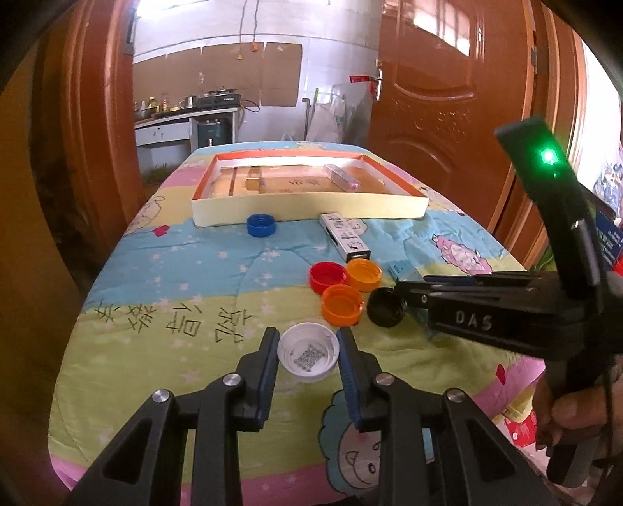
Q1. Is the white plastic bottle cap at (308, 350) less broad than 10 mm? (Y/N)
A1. N

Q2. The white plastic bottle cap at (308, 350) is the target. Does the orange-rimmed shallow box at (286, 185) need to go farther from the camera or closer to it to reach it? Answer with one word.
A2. closer

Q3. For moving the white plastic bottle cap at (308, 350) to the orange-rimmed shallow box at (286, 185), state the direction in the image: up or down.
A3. up

